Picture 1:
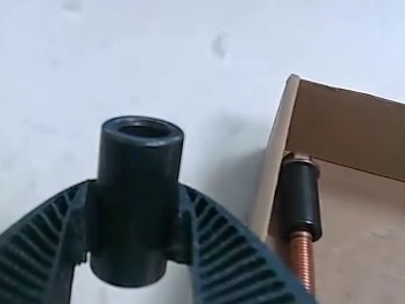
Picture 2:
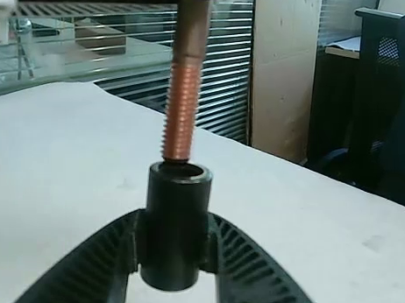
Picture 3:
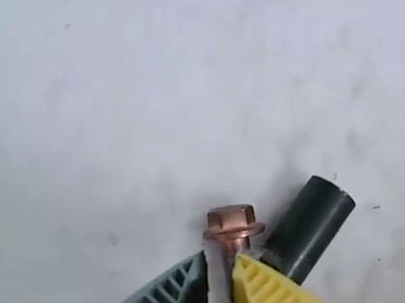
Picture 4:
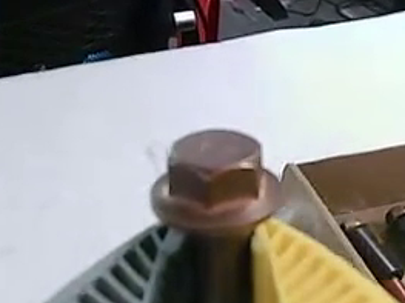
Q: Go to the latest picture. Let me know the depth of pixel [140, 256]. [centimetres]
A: 11.0
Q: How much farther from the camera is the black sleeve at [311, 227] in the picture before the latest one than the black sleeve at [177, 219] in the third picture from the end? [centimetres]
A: 2.1
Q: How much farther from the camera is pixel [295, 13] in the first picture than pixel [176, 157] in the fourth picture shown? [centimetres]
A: 28.6
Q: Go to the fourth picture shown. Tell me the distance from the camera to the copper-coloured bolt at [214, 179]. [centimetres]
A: 10.9
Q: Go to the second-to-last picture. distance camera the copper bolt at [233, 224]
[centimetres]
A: 14.5
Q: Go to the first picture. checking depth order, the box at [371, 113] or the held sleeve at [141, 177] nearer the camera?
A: held sleeve
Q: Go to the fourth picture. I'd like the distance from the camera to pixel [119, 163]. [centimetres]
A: 44.9
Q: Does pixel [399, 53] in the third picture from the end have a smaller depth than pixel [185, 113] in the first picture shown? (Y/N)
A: N
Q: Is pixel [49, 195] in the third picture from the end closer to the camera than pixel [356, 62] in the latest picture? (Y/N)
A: Y
